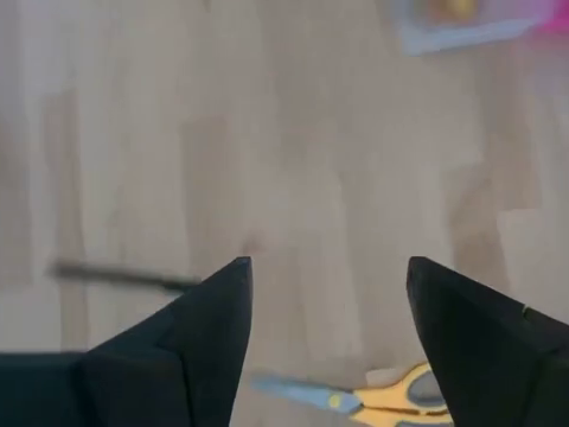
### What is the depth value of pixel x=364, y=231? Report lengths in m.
Its depth is about 0.348m.

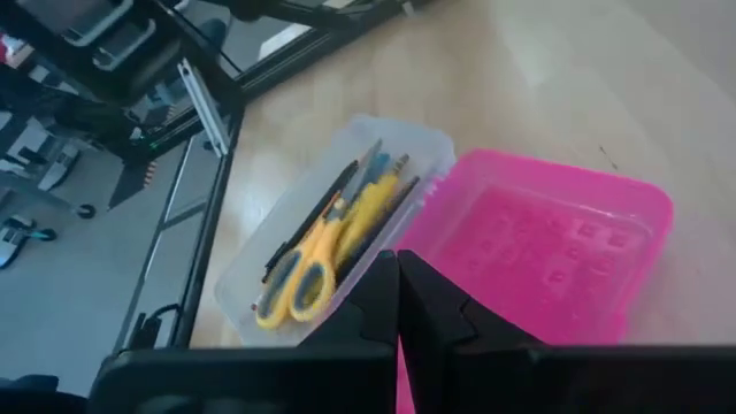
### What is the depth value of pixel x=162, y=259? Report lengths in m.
Its depth is about 2.062m.

